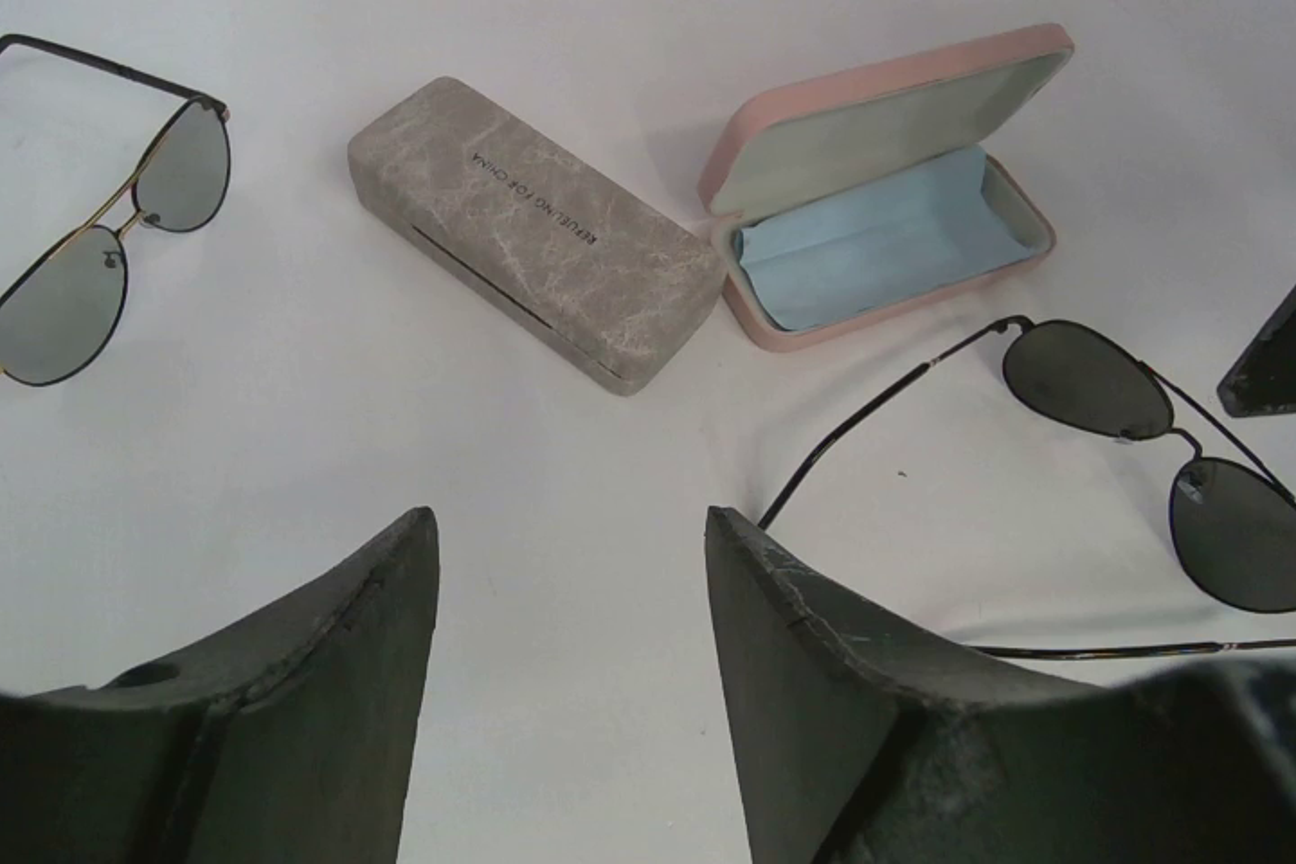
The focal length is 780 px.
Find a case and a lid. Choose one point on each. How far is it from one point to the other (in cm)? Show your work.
Case: pixel (510, 211), depth ≈ 31.3 cm
Lid: pixel (832, 130), depth ≈ 30.6 cm
Offset in the image plane ≈ 13.2 cm
Depth offset = 31.3 - 30.6 = 0.7 cm
Total distance = √(offset in the image plane² + depth offset²) = √(13.2² + 0.7²) = 13.2 cm
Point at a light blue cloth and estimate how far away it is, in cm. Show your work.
Location: (902, 234)
Opposite edges: (861, 186), (901, 300)
Apparent span = √((901 - 861)² + (300 - 186)²) = 121 px
Real span ≈ 5.6 cm
Distance = focal length · real span / apparent span = 780 · 5.6 / 121 = 36.1 cm
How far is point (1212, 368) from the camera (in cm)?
35.4
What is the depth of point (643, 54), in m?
0.412
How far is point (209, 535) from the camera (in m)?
0.279
